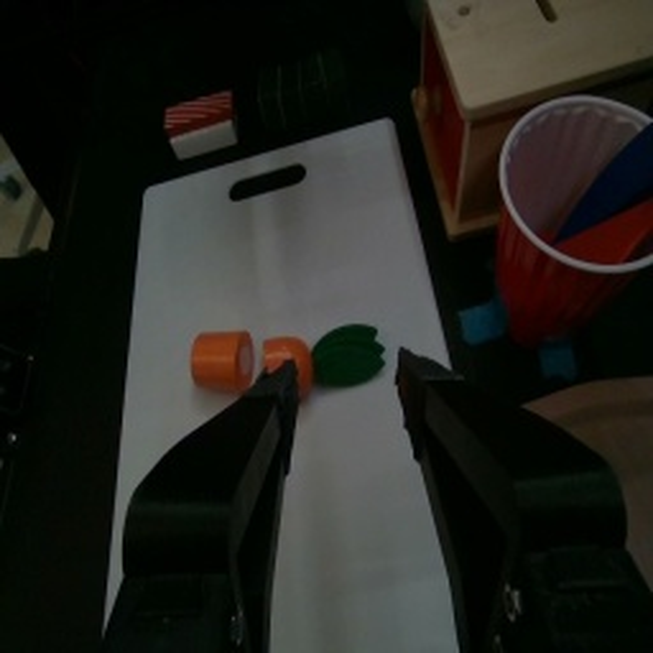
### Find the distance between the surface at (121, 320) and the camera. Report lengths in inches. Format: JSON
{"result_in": 15.3}

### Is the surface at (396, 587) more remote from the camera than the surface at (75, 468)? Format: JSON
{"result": false}

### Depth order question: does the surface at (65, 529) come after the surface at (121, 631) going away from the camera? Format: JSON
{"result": true}

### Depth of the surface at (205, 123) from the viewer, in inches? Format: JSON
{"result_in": 17.2}

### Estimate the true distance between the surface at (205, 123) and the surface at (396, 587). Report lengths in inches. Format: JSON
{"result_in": 15.2}

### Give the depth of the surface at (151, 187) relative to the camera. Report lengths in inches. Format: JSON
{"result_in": 17.8}

